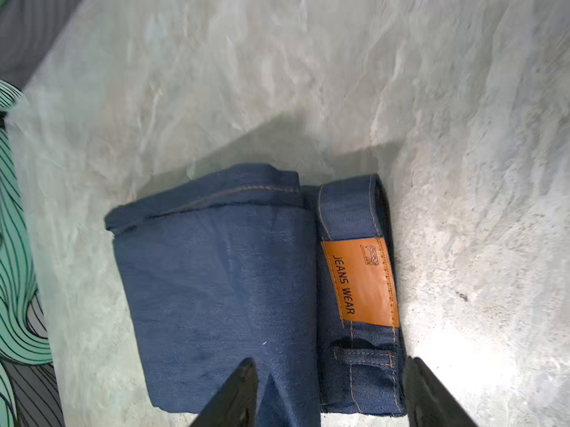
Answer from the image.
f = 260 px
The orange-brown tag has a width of 0.048 meters.
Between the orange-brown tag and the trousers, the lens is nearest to the orange-brown tag.
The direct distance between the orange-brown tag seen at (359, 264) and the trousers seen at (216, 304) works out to 0.145 meters.
